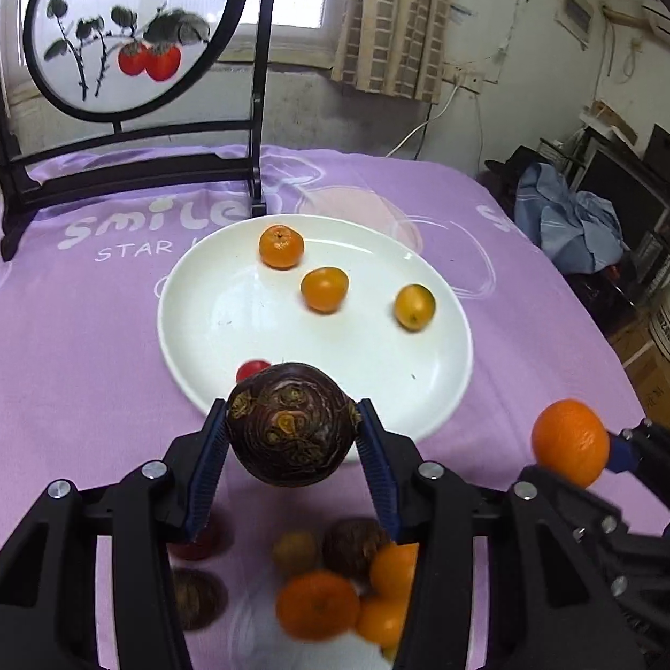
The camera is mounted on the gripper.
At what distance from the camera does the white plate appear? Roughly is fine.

25 cm

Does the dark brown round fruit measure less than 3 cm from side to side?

no

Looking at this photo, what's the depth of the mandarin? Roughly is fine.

30 cm

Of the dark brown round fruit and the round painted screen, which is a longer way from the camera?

the round painted screen

